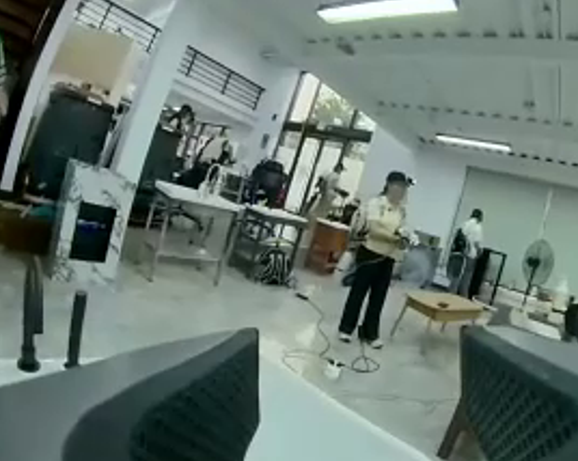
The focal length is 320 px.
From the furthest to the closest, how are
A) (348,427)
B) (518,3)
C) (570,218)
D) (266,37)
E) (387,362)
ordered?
(570,218), (266,37), (387,362), (518,3), (348,427)

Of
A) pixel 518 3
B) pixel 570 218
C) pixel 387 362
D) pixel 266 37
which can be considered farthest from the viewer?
pixel 570 218

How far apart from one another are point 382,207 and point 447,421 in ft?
5.37

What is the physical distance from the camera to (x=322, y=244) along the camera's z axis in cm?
504.0

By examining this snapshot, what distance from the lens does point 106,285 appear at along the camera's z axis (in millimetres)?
2490

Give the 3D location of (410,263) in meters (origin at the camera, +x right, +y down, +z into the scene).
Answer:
(2.149, 0.643, 5.589)

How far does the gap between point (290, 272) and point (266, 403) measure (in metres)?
3.13

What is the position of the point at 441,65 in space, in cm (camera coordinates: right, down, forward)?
(163.4, -181.4, 302.1)

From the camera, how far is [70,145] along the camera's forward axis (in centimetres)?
259.4

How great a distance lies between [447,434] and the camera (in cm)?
143.4

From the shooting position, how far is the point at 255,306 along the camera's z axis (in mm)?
3053

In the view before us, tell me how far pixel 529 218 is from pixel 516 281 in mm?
1051

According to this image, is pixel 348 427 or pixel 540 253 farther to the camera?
pixel 540 253

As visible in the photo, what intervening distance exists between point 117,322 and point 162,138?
187.6 cm

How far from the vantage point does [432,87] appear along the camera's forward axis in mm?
3673

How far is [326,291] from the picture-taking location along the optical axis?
13.515 feet

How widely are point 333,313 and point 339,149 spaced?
275.1 centimetres

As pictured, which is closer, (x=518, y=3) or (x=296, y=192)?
(x=518, y=3)

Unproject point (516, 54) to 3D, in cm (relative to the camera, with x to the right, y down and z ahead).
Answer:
(182.5, -142.0, 199.1)

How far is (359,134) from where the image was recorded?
4903 mm

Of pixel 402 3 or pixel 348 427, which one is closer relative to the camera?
pixel 348 427

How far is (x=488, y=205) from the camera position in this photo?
4.75 m

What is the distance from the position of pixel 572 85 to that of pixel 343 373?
3.40 meters
